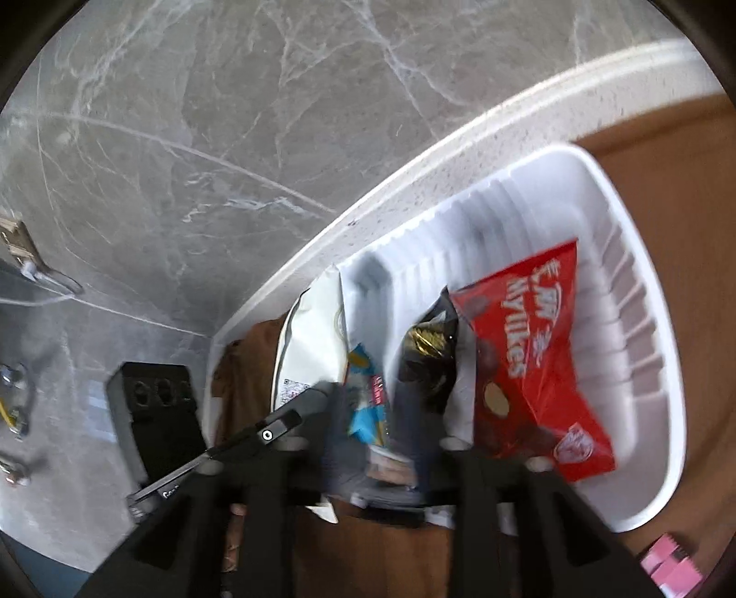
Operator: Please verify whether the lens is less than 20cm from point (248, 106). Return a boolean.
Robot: true
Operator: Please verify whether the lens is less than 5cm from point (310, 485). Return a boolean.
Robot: false
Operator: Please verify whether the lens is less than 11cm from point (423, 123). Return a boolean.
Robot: false
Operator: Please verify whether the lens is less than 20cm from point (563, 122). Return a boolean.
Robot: true
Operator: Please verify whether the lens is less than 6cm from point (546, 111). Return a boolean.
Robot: false
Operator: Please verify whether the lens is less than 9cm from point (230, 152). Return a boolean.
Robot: false
